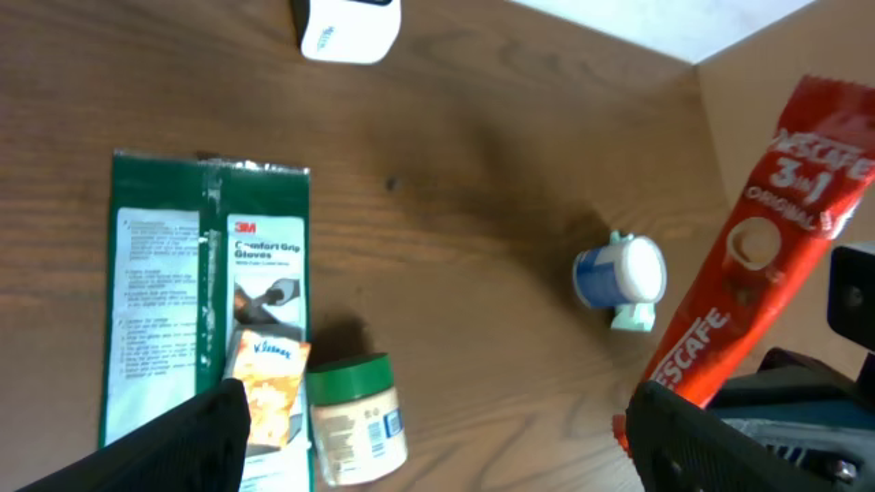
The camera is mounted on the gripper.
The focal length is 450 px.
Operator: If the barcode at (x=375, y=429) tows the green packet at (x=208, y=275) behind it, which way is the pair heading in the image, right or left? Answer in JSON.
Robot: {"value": "right"}
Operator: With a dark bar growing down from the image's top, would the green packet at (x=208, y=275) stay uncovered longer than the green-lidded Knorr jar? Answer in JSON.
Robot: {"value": "no"}
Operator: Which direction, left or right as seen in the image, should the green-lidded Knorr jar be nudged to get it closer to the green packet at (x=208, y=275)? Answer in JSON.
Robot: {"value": "left"}
